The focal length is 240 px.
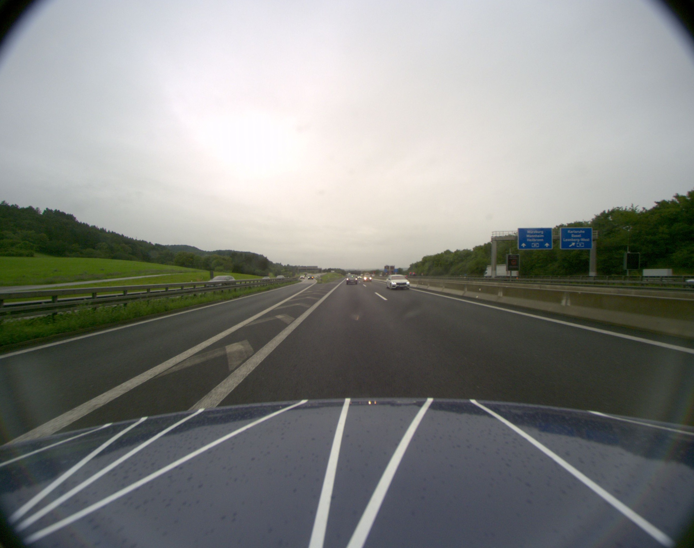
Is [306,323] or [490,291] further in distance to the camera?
[490,291]

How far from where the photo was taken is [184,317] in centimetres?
1065

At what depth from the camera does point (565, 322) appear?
7.56 m

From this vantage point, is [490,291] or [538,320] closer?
[538,320]

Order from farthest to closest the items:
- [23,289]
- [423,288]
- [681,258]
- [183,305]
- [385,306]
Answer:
[681,258] → [23,289] → [423,288] → [183,305] → [385,306]

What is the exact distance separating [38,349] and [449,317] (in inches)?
478

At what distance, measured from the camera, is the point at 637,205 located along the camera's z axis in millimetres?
40888

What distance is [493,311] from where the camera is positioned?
9839mm

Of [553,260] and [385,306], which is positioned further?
[553,260]

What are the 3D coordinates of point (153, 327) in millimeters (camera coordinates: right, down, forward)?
(-6910, 1788, 8616)

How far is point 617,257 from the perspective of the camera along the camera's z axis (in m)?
38.8

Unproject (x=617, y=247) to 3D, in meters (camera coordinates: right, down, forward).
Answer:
(43.73, -4.79, 39.57)

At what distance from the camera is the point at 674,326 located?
17.5 feet

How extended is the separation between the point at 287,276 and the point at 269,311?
1475 inches

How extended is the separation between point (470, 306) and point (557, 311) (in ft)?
11.2

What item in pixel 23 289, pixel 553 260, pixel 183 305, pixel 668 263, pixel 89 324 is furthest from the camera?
pixel 553 260

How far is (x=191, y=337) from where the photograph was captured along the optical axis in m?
6.95

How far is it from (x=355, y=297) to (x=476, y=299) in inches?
294

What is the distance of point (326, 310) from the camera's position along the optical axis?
1144cm

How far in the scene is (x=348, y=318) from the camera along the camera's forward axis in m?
9.31

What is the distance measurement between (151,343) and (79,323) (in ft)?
12.3

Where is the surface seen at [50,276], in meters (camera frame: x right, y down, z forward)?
(-49.02, 0.02, 40.14)

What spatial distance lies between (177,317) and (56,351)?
15.1 feet
